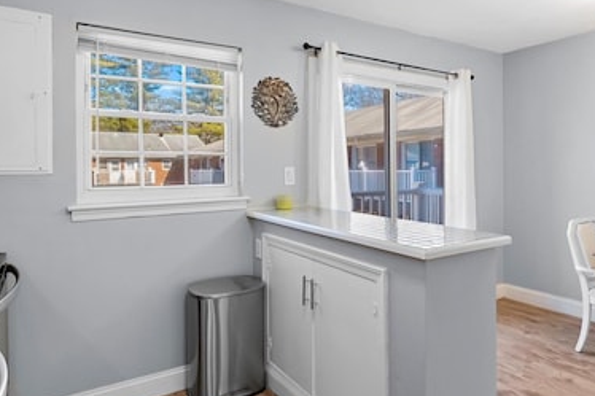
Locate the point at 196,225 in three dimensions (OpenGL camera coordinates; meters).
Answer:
(-0.61, -0.16, -2.78)

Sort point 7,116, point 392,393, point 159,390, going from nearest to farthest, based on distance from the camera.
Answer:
point 392,393
point 7,116
point 159,390

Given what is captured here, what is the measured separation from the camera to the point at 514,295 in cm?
429

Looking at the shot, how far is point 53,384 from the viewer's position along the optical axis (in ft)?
8.17

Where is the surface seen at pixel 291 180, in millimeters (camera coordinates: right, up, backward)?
(-23, 136, -3119)

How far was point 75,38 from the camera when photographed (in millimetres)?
2421

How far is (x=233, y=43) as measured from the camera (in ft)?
9.31

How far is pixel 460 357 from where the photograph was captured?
5.59 ft

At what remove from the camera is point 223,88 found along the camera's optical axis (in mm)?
2917

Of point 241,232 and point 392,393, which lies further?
point 241,232

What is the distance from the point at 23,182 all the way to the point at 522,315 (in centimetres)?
396

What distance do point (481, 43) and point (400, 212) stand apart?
6.03 ft

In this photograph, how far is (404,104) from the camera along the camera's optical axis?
380 cm

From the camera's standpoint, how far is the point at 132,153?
2692 millimetres

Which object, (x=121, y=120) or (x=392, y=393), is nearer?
(x=392, y=393)

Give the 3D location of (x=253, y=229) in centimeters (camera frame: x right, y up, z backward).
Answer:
(-27, -20, -292)

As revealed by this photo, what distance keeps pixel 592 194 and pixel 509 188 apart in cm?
81

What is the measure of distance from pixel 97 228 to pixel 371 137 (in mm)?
2186

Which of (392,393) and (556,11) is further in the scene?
(556,11)

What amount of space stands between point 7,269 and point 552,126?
13.9 ft

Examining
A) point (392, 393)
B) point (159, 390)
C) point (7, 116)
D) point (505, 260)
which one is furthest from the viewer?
point (505, 260)

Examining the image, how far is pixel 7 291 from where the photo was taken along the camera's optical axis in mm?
1948

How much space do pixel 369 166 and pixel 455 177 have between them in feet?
2.80
